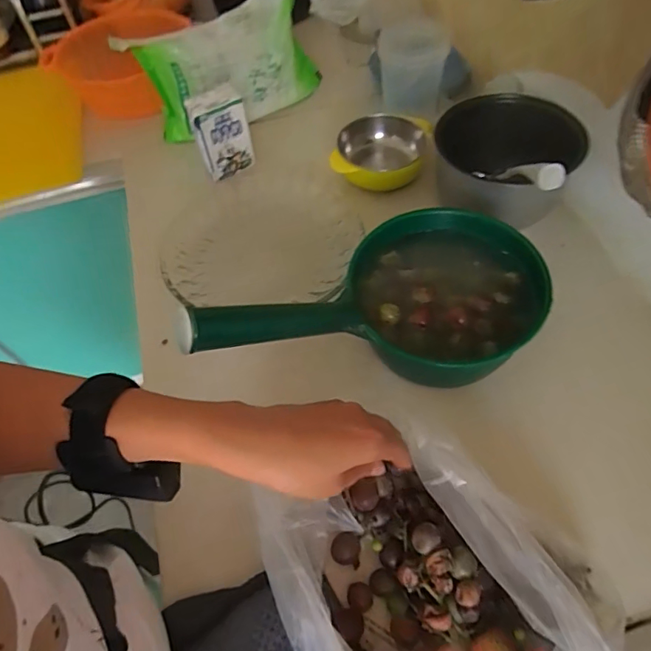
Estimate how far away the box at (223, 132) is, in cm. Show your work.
Edge pixels: (207, 91), (238, 172)
True size ≈ 11.6 cm
Apparent size = √((238 − 207)² + (172 − 91)²) = 87 px
Focal length ≈ 490 px
Depth = focal length × true size / apparent size = 490 × 11.6 / 87 = 65.3 cm
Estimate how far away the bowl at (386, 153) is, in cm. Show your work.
Edge pixels: (330, 154), (427, 154)
True size ≈ 13.2 cm
Apparent size = 427 − 330 = 97 px
Depth = focal length × true size / apparent size = 490 × 13.2 / 97 = 66.7 cm
